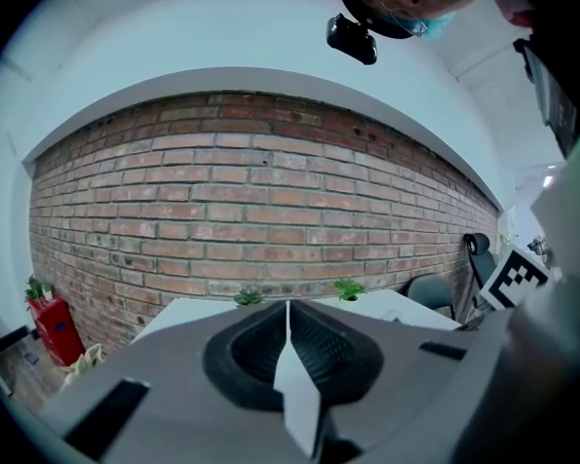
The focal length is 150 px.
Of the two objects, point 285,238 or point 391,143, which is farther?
point 391,143

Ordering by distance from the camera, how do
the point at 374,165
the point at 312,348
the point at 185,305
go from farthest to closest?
1. the point at 374,165
2. the point at 185,305
3. the point at 312,348

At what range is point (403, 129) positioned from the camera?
17.49 inches

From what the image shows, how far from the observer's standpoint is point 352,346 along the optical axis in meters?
0.052

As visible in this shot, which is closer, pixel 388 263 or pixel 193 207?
pixel 193 207

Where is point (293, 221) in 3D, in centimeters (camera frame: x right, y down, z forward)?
(1.2, -3.1, 44.3)

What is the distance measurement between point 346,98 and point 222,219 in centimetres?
55.3

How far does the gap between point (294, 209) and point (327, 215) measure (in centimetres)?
10.8

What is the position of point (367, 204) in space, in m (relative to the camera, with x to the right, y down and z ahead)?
(0.278, -0.100, 0.492)

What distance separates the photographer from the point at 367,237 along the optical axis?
19.58 inches

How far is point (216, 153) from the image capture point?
0.388 m

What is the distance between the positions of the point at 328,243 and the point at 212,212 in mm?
371

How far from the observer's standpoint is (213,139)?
0.383 meters

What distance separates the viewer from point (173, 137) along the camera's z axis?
13.93 inches

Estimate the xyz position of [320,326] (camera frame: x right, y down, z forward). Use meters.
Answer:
(0.017, 0.053, 0.074)

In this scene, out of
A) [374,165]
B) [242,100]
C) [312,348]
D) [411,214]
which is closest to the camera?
[312,348]

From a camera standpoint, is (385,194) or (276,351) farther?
(385,194)

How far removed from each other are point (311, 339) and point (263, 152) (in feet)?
1.536

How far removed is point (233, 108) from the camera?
38.5 centimetres

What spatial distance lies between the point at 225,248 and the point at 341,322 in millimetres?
400

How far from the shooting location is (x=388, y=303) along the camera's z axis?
415mm

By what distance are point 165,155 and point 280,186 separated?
1.298 feet

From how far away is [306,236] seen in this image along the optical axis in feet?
1.486
